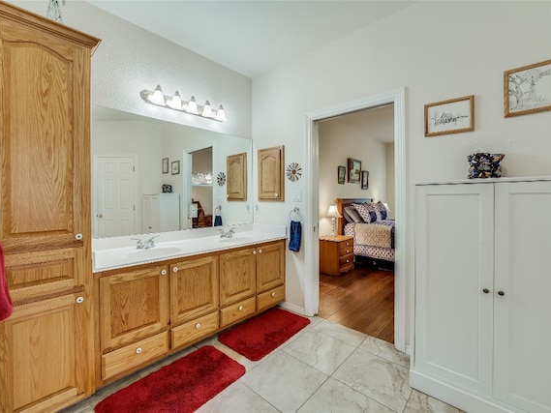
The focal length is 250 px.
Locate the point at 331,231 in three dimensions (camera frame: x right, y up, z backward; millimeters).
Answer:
(1062, -480, -4774)

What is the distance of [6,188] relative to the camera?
1.20 m

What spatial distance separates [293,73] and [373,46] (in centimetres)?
85

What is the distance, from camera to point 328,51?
8.12 ft

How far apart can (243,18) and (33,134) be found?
178cm

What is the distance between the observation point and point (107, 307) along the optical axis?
1544mm

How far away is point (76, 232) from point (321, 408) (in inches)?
70.2

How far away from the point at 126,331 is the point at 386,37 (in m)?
3.02

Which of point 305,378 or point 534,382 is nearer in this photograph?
point 534,382

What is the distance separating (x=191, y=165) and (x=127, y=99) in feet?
2.67

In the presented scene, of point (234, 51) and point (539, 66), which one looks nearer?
point (539, 66)

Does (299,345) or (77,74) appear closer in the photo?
(77,74)

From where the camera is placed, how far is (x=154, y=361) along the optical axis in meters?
1.79

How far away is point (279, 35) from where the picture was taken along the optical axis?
231 cm

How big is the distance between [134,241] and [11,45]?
57.6 inches

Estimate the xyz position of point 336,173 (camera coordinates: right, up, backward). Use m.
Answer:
(1.21, 0.66, -5.02)

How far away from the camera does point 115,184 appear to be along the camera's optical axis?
6.85ft

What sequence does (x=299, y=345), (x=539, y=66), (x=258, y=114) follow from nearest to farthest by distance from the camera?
(x=539, y=66) < (x=299, y=345) < (x=258, y=114)

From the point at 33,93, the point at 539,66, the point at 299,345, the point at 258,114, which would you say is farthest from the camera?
the point at 258,114

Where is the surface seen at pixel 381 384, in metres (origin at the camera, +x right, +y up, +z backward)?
(0.71, -1.21, -1.71)

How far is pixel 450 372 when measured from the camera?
1562mm

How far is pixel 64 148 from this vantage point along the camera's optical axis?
1.37 metres

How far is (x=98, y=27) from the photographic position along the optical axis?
1.91 m
